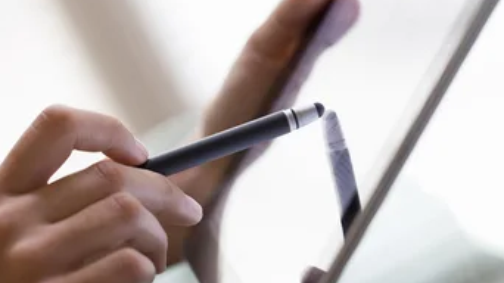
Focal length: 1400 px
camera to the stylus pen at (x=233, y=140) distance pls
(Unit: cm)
55.4 cm
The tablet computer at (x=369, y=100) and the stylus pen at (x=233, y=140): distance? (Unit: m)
0.056 m
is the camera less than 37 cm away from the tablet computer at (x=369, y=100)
Nope
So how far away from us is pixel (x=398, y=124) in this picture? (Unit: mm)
523 mm
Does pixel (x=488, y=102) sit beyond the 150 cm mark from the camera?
Nope
